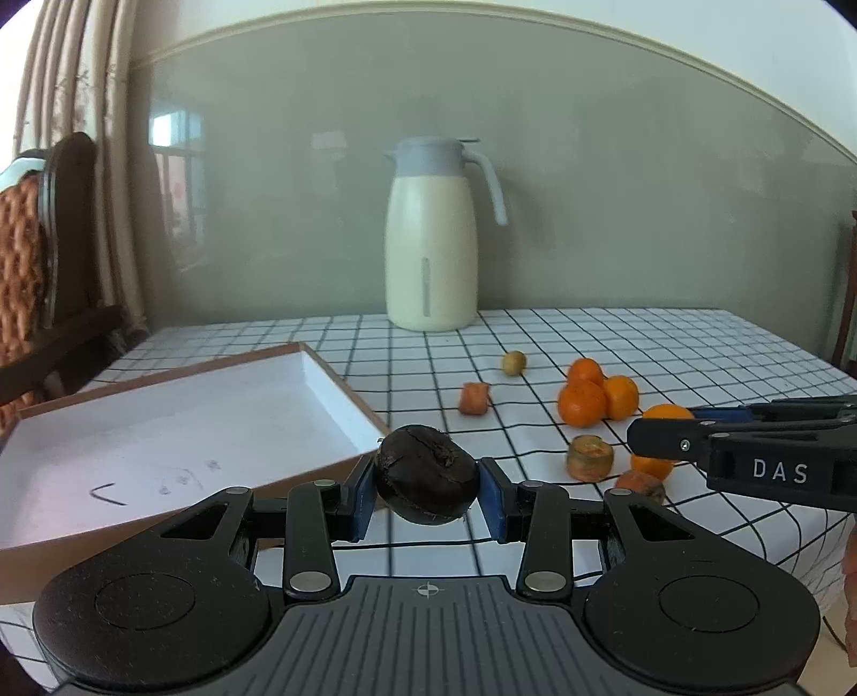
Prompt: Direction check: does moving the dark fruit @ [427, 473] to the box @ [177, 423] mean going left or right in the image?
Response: left

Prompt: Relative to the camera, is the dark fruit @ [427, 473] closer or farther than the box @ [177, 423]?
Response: closer

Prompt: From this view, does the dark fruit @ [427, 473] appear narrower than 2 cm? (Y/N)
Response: N

